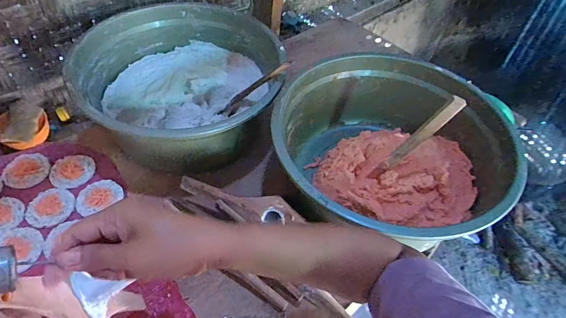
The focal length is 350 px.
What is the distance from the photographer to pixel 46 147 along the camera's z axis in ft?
2.404

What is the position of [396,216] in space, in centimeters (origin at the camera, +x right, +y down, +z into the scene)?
(19.2, 9.8, 59.5)

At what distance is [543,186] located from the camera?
1.525 m

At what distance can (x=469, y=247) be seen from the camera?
5.466 feet

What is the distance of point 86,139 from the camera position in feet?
2.572

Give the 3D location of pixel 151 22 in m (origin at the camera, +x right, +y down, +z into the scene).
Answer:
(-0.303, -0.315, 0.810)

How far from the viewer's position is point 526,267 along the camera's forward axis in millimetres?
1653

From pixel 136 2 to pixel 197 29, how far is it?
17.5 centimetres

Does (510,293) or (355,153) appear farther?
(510,293)

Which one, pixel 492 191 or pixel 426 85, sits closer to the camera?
pixel 492 191

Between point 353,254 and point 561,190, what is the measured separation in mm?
1782

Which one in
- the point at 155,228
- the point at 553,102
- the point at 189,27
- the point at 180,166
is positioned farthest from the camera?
the point at 553,102

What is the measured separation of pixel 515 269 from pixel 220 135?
1649 millimetres

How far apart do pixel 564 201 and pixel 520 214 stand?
0.647 ft

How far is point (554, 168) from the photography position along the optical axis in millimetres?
1515

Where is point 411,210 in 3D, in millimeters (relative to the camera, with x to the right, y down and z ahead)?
(218, 87, 595)

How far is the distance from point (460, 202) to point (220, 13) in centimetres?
66.0

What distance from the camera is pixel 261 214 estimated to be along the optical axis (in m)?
0.600

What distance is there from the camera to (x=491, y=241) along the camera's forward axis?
168.3 centimetres

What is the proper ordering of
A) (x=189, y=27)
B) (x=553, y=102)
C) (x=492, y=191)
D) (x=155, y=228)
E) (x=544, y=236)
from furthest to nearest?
(x=544, y=236)
(x=553, y=102)
(x=189, y=27)
(x=492, y=191)
(x=155, y=228)

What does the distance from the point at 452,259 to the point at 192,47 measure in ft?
4.868

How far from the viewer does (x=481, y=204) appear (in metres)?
0.637

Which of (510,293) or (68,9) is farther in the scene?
(510,293)
